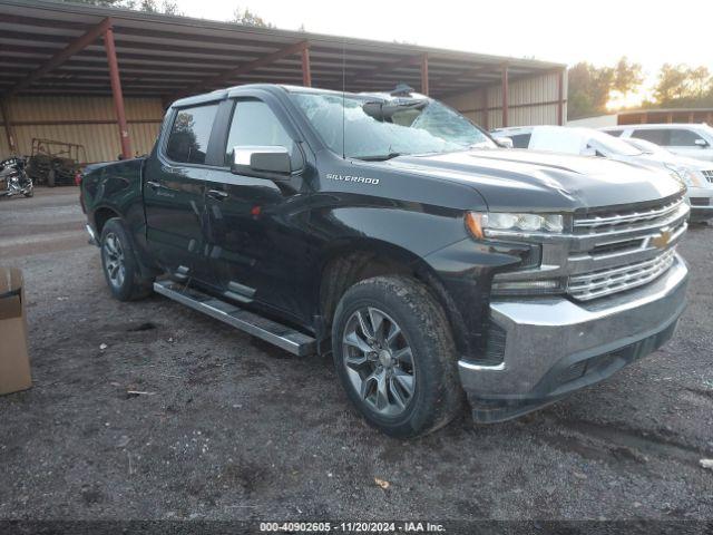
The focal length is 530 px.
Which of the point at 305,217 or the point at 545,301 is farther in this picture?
the point at 305,217

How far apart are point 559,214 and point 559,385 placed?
2.43 ft

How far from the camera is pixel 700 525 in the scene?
211cm

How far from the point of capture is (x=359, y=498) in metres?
2.35

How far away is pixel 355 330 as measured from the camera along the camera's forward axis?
2885 millimetres

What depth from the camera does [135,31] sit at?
48.7 ft

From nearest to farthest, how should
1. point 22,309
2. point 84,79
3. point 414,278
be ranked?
point 414,278 < point 22,309 < point 84,79

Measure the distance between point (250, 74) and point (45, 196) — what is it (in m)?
8.99

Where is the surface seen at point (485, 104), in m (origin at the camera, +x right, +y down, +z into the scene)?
(7.21, -9.14, 29.70)

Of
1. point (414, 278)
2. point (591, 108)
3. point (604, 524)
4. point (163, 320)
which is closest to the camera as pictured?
point (604, 524)

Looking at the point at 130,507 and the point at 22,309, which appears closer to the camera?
the point at 130,507

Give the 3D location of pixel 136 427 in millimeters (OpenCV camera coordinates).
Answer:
(-1242, 903, 2994)

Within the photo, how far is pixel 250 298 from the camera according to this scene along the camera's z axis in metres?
3.61

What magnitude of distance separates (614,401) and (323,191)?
207cm

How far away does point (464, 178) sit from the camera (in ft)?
7.98

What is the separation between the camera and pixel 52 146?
84.4 ft

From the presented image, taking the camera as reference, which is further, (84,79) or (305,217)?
(84,79)

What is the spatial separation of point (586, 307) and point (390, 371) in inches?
39.1

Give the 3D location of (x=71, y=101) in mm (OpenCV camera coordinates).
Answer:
(-14174, -8238, 26406)

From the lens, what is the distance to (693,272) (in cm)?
589

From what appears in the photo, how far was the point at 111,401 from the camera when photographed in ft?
10.9

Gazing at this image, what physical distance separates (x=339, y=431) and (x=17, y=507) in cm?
151

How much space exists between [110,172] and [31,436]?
9.54 feet
